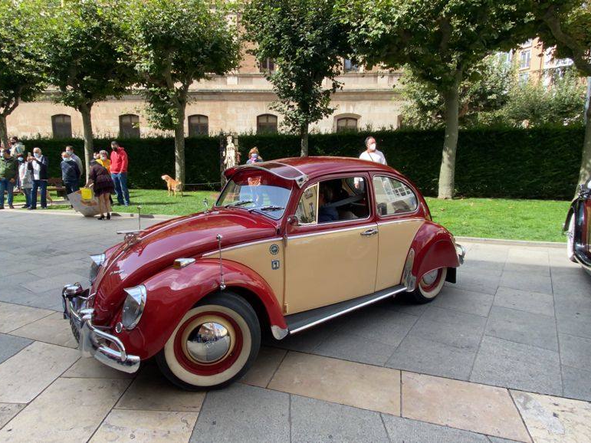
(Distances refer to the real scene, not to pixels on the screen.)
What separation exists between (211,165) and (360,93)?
11627 millimetres

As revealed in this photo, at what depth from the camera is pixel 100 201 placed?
9.75 m

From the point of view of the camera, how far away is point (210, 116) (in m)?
25.0

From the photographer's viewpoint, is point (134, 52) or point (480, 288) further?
point (134, 52)

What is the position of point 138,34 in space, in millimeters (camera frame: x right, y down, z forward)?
(-5216, -6180, 12601)

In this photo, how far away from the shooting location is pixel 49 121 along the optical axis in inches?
1016

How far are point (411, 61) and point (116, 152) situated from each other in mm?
9755

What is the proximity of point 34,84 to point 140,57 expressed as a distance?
682 cm

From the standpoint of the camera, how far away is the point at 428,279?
4.63 meters

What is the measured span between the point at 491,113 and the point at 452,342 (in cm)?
2171

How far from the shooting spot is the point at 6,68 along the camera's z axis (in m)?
15.3

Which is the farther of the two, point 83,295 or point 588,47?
point 588,47

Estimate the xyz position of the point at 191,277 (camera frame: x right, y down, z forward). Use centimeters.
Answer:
(-71, 38, 260)

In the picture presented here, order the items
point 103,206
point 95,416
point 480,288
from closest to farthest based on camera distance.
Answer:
point 95,416 < point 480,288 < point 103,206

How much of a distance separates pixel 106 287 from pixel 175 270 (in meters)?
0.58

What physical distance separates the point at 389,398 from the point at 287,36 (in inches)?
495

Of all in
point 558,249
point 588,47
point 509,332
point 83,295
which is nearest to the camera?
point 83,295

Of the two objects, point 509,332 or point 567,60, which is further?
point 567,60

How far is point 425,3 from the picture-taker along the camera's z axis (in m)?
10.3

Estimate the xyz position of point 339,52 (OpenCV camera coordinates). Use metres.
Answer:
(1.44, -5.67, 13.20)

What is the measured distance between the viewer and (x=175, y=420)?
246 cm

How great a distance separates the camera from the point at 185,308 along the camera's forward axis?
252cm

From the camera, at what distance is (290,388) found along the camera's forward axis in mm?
2868
